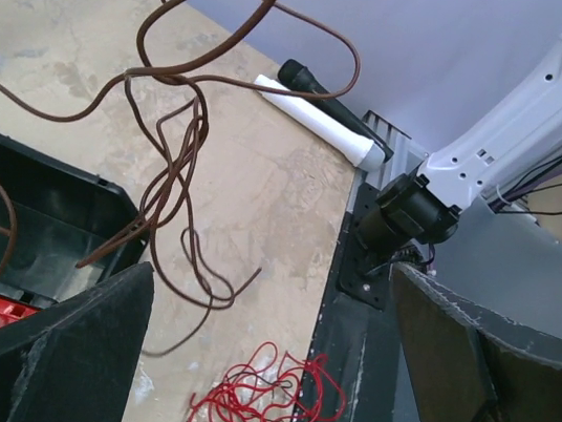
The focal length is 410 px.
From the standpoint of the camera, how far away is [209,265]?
0.45m

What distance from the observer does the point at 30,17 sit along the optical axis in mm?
515

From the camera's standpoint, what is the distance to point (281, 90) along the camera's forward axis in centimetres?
62.4

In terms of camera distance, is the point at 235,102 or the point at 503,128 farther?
the point at 235,102

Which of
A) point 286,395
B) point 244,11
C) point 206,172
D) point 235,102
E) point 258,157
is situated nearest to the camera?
point 286,395

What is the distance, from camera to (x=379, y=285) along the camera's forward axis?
1.738ft

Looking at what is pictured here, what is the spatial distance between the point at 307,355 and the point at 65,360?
379 mm

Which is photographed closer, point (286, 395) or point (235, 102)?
point (286, 395)

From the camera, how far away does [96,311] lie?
10.4 cm

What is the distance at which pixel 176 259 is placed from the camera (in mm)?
431

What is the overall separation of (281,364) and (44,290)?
0.23 metres

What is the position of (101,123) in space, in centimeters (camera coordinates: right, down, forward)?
(-20.9, -10.2, 47.9)

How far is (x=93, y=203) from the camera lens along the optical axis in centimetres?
36.4

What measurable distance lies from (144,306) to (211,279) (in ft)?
0.99

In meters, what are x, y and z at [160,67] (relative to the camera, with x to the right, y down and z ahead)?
(-0.166, -0.198, 0.567)

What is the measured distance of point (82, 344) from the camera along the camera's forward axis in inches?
3.81

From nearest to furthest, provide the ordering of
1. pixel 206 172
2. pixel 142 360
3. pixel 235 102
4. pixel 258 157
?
pixel 142 360 → pixel 206 172 → pixel 258 157 → pixel 235 102

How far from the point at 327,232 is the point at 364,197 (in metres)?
0.10

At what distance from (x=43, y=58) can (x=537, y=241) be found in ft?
2.87

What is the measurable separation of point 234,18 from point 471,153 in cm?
48.4

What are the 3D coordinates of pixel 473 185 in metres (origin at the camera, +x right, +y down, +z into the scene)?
(0.202, -0.027, 0.421)

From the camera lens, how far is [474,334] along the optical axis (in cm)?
8.3

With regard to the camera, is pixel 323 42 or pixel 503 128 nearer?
pixel 503 128
